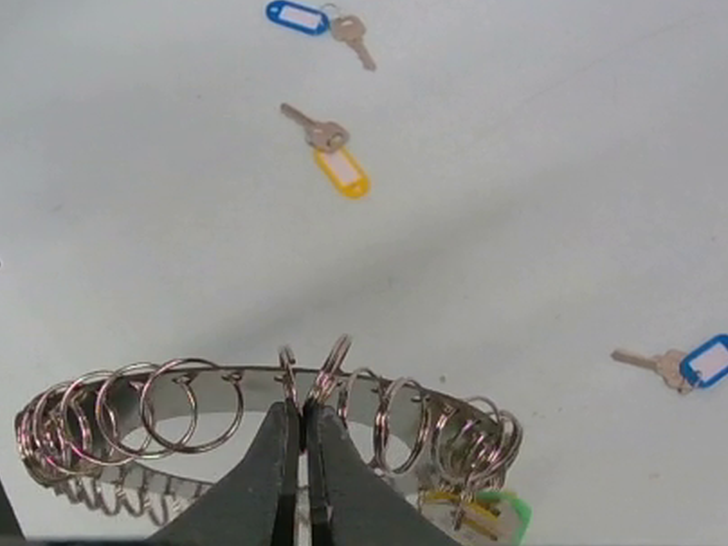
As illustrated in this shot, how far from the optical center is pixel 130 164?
1.517 feet

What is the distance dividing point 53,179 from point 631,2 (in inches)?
17.98

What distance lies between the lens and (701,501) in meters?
0.407

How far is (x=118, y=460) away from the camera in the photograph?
0.174 meters

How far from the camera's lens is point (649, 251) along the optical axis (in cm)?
48.1

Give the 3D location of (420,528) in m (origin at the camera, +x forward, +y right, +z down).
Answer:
(0.082, 0.007, 0.030)

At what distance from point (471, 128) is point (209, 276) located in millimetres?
212

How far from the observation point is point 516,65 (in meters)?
0.542

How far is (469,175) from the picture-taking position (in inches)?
19.34

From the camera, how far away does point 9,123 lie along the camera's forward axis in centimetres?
46.6

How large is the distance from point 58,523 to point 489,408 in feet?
0.821

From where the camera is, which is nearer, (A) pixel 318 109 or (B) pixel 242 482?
(B) pixel 242 482

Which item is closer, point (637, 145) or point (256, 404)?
point (256, 404)

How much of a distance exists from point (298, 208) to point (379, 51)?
148mm

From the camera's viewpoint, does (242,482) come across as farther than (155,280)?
No

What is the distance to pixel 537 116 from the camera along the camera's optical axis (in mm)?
522

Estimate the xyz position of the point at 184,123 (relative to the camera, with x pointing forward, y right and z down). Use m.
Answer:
(0.483, -0.123, -0.101)

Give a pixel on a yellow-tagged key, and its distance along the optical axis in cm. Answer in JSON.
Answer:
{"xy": [339, 172], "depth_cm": 47.9}

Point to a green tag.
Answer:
(500, 519)
